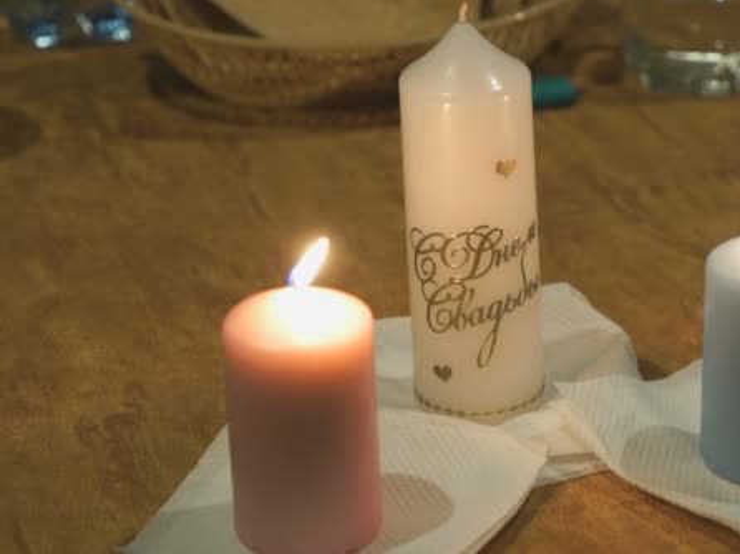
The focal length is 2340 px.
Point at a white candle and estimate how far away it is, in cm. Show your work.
Location: (470, 226)
Edge pixels: (463, 7), (480, 415)
Apparent size = sqrt((480 - 463)^2 + (415 - 7)^2) = 408 px
Real size: about 16.2 cm
Distance from the camera = focal length * real size / apparent size = 2340 * 16.2 / 408 = 92.9 cm
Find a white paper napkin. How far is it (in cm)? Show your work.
Location: (564, 364)
Edge pixels: (379, 367), (637, 377)
Apparent size = sqrt((637 - 379)^2 + (377 - 367)^2) = 258 px
Real size: about 11.1 cm
Distance from the camera = focal length * real size / apparent size = 2340 * 11.1 / 258 = 100.7 cm
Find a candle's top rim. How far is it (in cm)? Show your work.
Location: (296, 322)
Edge pixels: (221, 329), (372, 315)
Apparent size = sqrt((372 - 221)^2 + (329 - 315)^2) = 152 px
Real size: about 5.5 cm
Distance from the camera = focal length * real size / apparent size = 2340 * 5.5 / 152 = 84.7 cm
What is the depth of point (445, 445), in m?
0.92
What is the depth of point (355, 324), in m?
0.84
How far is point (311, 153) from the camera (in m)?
1.26
